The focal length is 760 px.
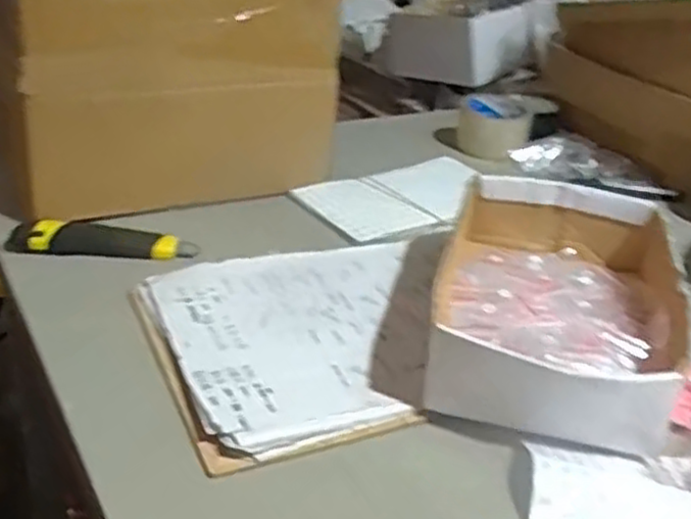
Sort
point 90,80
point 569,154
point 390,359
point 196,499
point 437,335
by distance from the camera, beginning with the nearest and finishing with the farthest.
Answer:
point 196,499 < point 437,335 < point 390,359 < point 90,80 < point 569,154

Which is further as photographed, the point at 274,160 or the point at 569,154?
the point at 569,154

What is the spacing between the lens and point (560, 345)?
52.1cm

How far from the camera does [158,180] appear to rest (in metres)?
0.793

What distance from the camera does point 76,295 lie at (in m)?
0.629

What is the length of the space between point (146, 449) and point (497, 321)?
25.8 centimetres

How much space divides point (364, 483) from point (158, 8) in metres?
0.442

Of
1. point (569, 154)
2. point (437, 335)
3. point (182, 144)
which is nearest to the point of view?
point (437, 335)

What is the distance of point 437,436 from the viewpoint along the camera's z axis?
1.632 feet

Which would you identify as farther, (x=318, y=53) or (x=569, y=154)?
(x=569, y=154)

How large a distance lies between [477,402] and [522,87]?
0.675 m

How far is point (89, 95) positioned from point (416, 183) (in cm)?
36.5

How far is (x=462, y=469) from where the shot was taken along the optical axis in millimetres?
476

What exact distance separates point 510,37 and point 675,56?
30.7cm

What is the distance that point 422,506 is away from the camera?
1.466 ft

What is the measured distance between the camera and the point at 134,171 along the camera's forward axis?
0.776m

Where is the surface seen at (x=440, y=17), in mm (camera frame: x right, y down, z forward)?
(155, -394, 1242)

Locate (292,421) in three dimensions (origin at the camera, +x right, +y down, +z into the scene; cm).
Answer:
(-3.4, 10.4, 48.9)

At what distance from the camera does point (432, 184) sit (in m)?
0.876

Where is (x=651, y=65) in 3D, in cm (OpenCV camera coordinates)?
(36.2, -22.9, 90.0)

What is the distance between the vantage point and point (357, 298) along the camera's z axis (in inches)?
24.69

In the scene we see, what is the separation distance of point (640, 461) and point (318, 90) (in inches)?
18.34

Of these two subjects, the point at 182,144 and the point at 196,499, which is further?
the point at 182,144
